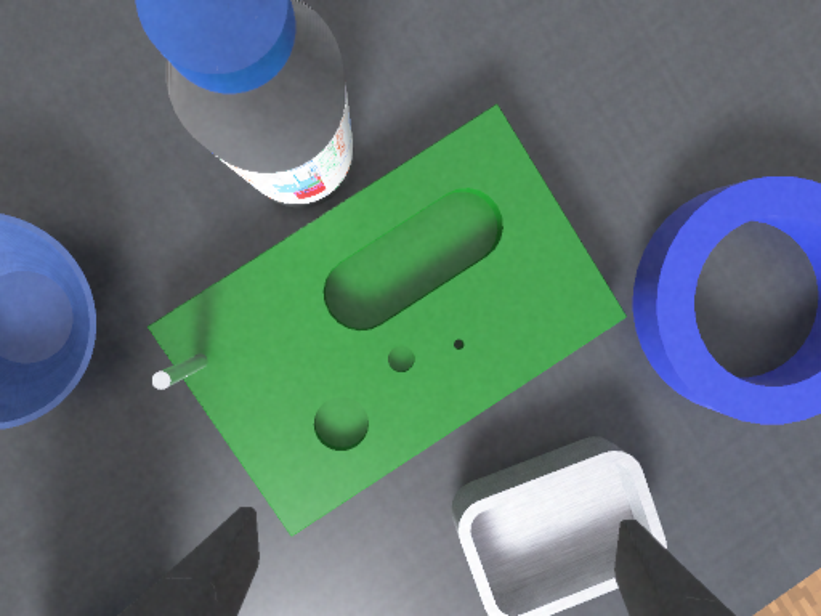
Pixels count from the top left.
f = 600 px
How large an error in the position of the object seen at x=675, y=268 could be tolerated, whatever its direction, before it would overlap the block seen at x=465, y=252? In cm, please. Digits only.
1.2

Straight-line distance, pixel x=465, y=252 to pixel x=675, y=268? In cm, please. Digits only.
9.1

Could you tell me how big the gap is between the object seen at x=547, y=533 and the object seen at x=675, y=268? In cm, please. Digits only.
3.9

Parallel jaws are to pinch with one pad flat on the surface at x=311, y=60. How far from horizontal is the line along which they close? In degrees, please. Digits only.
20

